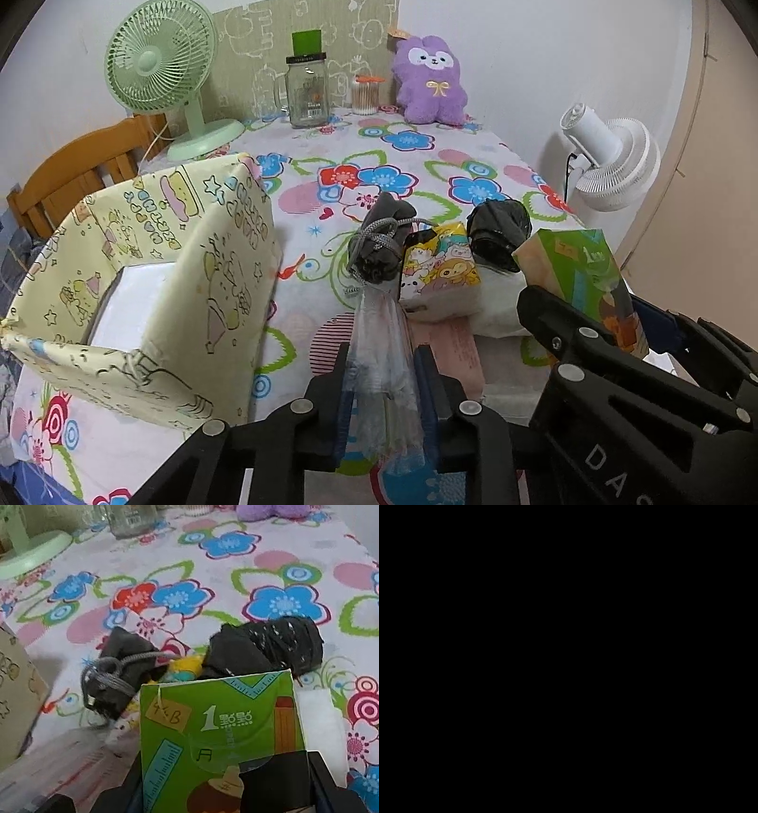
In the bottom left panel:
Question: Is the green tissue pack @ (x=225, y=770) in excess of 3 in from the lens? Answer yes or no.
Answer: yes

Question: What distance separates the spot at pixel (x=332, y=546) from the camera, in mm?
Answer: Close to 386 mm.

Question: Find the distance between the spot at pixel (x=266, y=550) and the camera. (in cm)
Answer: Looks like 40.2 cm.

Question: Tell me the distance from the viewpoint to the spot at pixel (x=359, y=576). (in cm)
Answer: It's roughly 32.2 cm from the lens.

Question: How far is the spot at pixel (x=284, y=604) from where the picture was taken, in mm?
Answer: Looks like 304 mm.

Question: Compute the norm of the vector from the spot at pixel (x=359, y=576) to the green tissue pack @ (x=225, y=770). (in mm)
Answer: 311 mm or so.

